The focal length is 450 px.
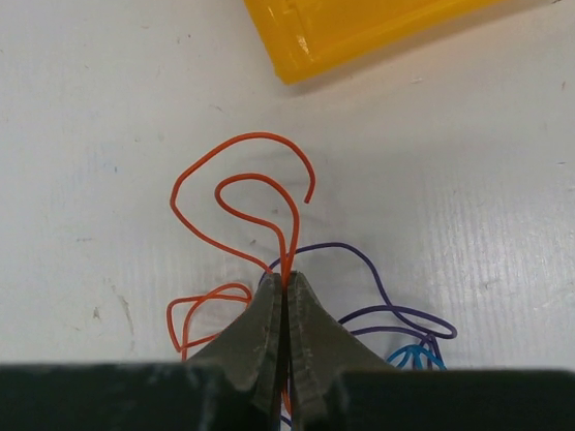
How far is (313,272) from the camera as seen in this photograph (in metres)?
0.20

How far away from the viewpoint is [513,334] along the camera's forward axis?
0.18 metres

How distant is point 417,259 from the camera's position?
18.6cm

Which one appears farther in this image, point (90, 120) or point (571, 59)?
point (90, 120)

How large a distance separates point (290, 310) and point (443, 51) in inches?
5.46

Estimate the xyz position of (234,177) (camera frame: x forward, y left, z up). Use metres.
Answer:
(0.206, 0.024, 0.017)

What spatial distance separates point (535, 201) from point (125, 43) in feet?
0.66

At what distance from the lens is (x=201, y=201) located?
209 millimetres

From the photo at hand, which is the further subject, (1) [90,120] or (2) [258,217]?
(1) [90,120]

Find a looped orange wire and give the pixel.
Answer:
[256,135]

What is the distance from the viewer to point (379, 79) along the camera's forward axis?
7.65 inches

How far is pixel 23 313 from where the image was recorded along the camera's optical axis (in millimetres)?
226

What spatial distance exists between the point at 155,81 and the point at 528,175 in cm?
17.3

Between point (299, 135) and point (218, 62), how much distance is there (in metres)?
0.05

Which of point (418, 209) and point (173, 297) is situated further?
point (173, 297)

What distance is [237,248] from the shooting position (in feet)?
0.67

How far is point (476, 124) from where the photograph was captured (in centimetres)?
18.4

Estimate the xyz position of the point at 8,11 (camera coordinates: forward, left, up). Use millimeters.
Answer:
(240, 149, 109)
